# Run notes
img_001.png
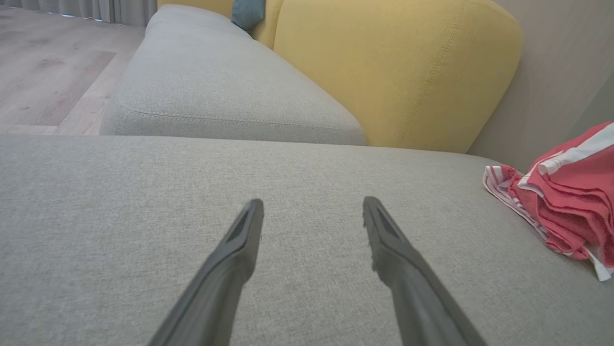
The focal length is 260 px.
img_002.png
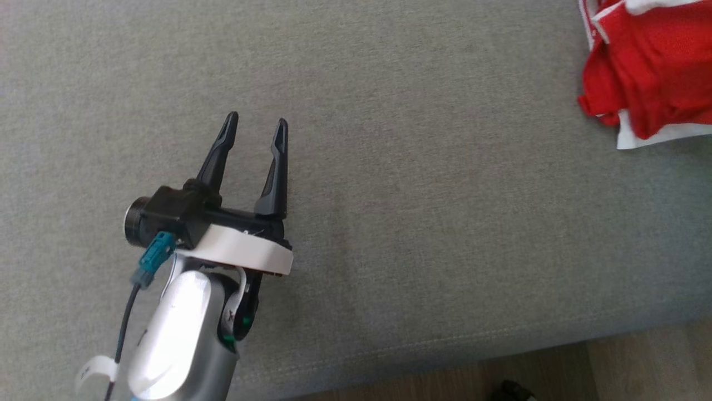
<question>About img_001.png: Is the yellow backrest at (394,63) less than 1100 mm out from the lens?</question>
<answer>yes</answer>
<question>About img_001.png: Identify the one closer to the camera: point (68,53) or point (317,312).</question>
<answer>point (317,312)</answer>
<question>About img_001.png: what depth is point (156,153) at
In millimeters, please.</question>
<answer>about 266 mm</answer>
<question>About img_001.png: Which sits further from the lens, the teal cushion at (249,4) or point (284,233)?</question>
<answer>the teal cushion at (249,4)</answer>
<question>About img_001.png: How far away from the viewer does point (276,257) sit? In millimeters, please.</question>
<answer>about 179 mm</answer>
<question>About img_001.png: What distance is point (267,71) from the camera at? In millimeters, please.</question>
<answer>about 743 mm</answer>
